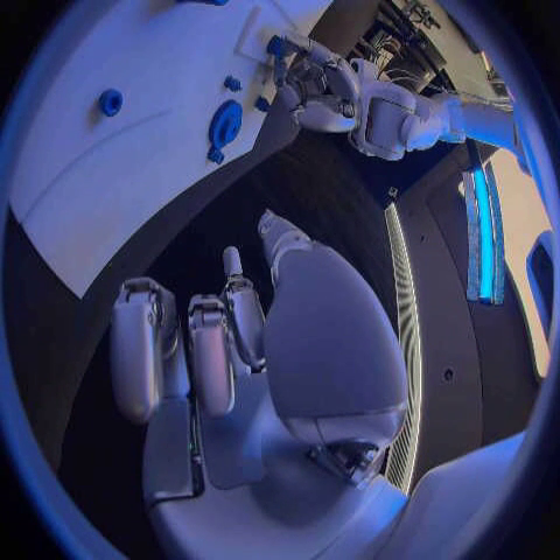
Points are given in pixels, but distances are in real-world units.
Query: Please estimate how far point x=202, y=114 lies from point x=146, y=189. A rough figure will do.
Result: Looks like 10 centimeters.
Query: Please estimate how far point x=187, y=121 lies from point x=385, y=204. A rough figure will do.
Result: Looks like 319 centimeters.
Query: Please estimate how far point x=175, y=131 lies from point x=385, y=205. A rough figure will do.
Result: Looks like 320 centimeters.
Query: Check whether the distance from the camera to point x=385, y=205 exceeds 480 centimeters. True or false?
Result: False
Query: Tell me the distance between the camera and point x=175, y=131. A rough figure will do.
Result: It's roughly 12 centimeters from the lens.
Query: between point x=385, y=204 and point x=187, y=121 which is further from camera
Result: Point x=385, y=204 lies farther out.
